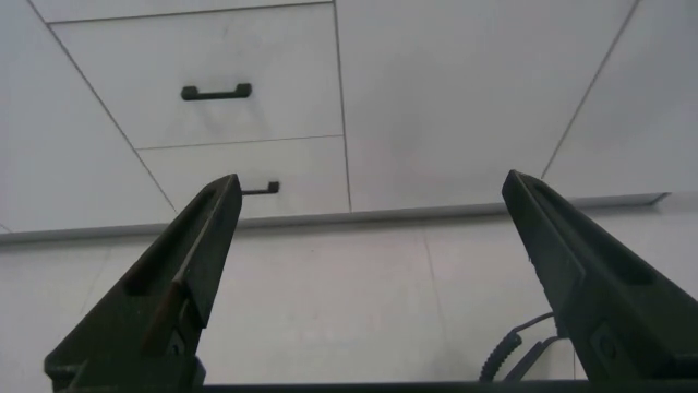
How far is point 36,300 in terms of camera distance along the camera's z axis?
78.0 cm

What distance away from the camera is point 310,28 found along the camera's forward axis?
0.465 metres

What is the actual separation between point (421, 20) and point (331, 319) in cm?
56.4

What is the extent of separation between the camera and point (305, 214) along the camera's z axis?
2.547 feet

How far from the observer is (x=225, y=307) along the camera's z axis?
75.5 cm

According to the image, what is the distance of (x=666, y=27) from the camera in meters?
0.497

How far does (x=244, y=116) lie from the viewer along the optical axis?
22.36 inches

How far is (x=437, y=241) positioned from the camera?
0.847 meters

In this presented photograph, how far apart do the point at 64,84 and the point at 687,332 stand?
2.223ft

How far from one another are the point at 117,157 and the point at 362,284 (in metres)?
0.532

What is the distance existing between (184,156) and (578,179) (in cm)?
78.9

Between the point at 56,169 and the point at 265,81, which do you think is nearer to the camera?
the point at 265,81

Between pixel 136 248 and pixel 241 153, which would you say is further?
pixel 136 248

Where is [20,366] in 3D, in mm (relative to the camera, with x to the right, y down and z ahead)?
(-640, 320, 693)

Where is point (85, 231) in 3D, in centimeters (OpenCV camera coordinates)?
(-62.9, 7.0, 85.3)

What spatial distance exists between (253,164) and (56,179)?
1.215 feet

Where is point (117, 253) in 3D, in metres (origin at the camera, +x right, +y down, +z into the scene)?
(-0.547, 0.121, 0.847)

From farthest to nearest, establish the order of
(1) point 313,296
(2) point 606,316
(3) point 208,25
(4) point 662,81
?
(1) point 313,296
(4) point 662,81
(3) point 208,25
(2) point 606,316

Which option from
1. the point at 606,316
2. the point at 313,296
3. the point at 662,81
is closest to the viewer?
the point at 606,316

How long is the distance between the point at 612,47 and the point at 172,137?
0.698 metres

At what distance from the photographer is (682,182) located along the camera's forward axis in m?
0.769

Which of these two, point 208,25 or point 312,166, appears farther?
point 312,166

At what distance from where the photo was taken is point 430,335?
705 mm
